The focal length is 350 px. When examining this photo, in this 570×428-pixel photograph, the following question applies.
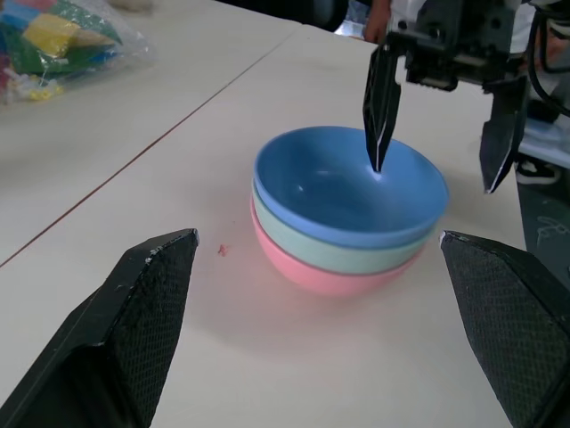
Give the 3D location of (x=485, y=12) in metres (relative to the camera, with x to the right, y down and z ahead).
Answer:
(0.112, -0.113, 0.193)

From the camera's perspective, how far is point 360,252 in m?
0.19

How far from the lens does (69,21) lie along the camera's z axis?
0.39 metres

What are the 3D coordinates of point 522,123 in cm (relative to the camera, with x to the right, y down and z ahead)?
(13.6, -5.2, 19.9)

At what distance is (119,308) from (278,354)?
0.18 m

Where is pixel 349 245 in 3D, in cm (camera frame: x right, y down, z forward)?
(3.5, 1.7, 19.2)

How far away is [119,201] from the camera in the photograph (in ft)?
0.98

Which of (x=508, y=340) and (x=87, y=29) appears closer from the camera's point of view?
(x=508, y=340)

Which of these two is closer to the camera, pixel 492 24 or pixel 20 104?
pixel 492 24

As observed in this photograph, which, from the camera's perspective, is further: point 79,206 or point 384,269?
point 79,206

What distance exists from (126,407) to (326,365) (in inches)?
7.13

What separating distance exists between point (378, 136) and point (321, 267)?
93mm

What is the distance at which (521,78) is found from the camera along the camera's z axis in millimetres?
201

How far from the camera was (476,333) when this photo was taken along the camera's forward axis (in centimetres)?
8.4

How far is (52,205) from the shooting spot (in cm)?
28.5

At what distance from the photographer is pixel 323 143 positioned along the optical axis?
28.5 centimetres

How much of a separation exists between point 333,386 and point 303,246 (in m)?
0.09

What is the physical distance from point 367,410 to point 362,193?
15.8 centimetres

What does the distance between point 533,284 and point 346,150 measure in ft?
0.76

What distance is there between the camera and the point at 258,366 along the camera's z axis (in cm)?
21.9

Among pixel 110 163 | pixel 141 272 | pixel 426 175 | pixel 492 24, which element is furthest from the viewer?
pixel 110 163

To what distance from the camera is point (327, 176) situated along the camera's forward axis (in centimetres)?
29.5

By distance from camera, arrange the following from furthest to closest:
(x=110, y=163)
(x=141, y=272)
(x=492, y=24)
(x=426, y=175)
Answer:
(x=110, y=163) > (x=426, y=175) > (x=492, y=24) > (x=141, y=272)
